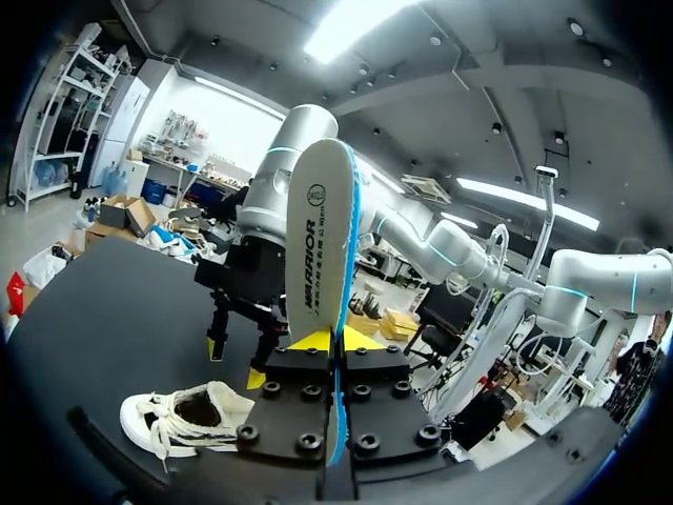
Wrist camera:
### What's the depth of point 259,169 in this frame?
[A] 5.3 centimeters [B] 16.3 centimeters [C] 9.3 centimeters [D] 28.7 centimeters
[D]

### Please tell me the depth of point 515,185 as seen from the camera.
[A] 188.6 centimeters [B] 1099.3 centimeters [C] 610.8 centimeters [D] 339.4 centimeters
[D]

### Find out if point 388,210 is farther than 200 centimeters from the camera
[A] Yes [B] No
[B]

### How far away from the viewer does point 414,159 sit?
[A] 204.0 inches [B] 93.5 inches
[A]

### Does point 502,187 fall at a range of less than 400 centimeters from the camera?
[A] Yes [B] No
[A]

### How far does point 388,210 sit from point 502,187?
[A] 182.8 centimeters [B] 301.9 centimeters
[B]

